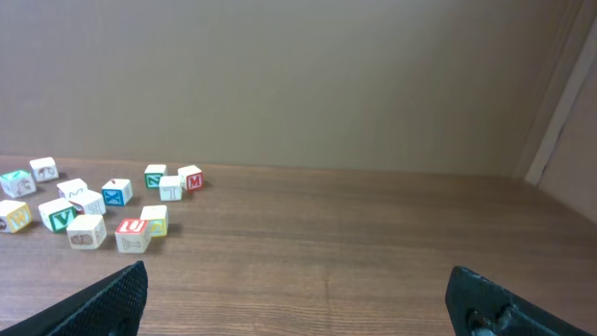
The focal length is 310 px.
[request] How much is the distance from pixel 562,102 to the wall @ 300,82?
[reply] ~52.5 cm
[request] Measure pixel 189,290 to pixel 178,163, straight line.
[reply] ~34.7 cm
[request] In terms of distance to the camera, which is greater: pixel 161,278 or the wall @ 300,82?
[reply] The wall @ 300,82
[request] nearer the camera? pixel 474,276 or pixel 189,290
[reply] Pixel 474,276
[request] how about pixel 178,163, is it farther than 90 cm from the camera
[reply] No
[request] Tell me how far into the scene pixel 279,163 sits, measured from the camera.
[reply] ~64.6 cm
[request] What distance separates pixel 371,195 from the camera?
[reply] ~56.3 cm
